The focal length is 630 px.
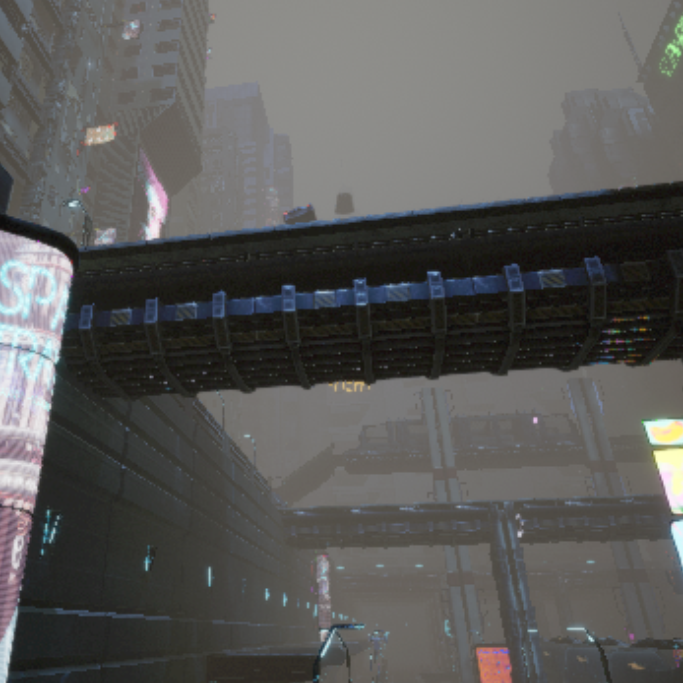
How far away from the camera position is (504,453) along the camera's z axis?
65364mm

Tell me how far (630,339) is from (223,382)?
783 cm

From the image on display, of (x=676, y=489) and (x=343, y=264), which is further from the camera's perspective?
(x=676, y=489)

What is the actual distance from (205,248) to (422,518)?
30642mm

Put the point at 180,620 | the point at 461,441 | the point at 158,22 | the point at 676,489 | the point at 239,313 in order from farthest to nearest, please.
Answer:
the point at 461,441
the point at 158,22
the point at 180,620
the point at 676,489
the point at 239,313

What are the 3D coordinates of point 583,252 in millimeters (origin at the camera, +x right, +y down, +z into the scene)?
(4197, -1653, 11764)

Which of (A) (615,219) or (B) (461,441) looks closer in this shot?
(A) (615,219)

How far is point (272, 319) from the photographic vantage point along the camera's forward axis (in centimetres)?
1221

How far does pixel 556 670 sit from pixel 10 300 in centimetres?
4198

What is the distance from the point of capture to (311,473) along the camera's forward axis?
65.8 meters

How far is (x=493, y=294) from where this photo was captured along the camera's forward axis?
11645 millimetres

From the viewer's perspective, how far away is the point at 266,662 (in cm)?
2115

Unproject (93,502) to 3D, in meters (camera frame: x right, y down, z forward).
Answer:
(-5.54, 3.52, 13.77)

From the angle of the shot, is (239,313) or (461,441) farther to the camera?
(461,441)

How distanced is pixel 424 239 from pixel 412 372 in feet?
9.95

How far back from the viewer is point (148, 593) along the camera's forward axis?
16.9 m

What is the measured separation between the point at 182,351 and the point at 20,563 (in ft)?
15.1

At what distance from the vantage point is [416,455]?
65.6m

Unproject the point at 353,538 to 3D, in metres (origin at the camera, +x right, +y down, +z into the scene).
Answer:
(0.38, 11.41, 39.33)

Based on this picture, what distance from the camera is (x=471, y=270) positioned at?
11948 mm

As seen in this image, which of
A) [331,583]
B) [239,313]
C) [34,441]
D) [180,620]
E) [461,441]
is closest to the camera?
[34,441]

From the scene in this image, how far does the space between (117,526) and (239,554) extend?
12.9 m

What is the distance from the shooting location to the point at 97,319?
11879 millimetres
